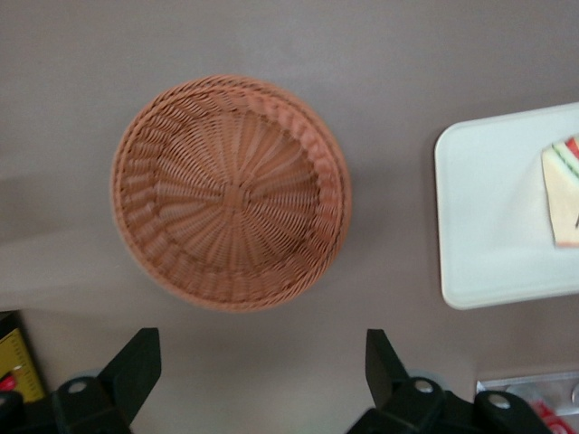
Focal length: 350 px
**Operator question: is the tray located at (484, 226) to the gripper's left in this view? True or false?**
false

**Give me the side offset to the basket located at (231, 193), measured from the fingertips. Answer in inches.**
2.6 in to the left

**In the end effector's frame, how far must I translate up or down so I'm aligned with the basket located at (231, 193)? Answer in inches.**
1.5 in up

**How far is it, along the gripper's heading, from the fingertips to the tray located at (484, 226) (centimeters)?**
about 32.2 cm

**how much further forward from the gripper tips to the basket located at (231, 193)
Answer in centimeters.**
about 31.4 cm

